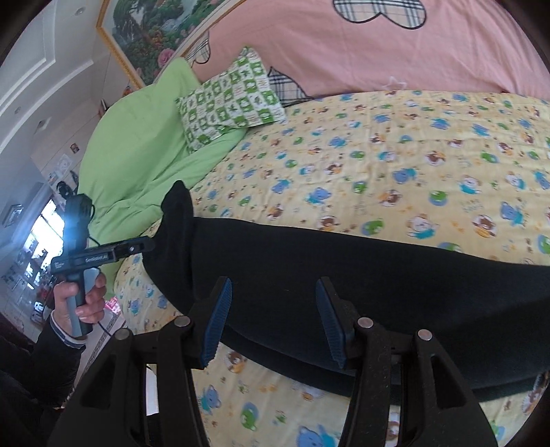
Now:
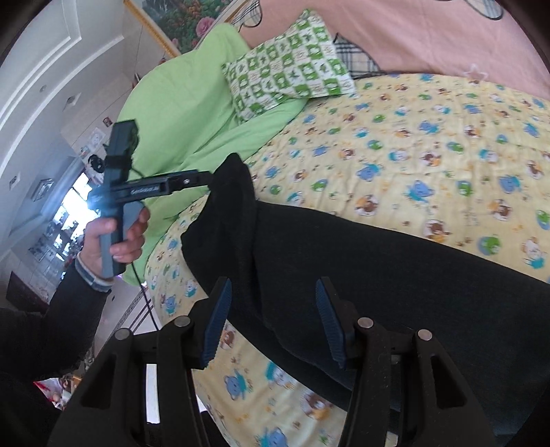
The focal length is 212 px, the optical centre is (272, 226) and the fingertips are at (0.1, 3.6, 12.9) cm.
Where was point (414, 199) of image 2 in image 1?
[312, 202]
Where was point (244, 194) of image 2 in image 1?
[185, 213]
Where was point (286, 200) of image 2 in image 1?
[220, 215]
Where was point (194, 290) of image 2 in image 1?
[152, 292]
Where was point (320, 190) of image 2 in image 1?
[244, 205]
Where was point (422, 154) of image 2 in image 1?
[327, 166]
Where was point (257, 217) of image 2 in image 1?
[194, 230]
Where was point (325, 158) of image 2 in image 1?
[251, 179]
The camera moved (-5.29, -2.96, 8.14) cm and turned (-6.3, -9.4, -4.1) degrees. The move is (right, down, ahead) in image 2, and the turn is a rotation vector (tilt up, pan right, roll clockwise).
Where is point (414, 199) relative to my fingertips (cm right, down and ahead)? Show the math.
Same point in image 1: (312, 202)
Lens distortion: too large to triangulate
Depth by eye ≈ 20.2 cm
Right of the camera ≈ 16.2 cm
Down from the camera ≈ -3.1 cm
Offset = (right, down, depth) - fingertips = (16.2, -3.1, 20.2) - (0.1, 3.6, 12.9) = (16.1, -6.7, 7.3) cm
Between the fingers? no
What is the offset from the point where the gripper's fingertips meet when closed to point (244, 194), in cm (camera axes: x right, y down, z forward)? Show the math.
Same point in image 1: (185, 213)
Lens distortion: too large to triangulate
Depth by eye ≈ 27.8 cm
Right of the camera = (x - centre x) * depth / focal length = (244 - 272) * 27.8 / 212 = -3.7 cm
Down from the camera = (y - centre y) * depth / focal length = (194 - 226) * 27.8 / 212 = -4.2 cm
Offset = (right, down, depth) - fingertips = (-3.7, -4.2, 27.8) - (0.1, 3.6, 12.9) = (-3.8, -7.8, 14.9) cm
Between the fingers? no
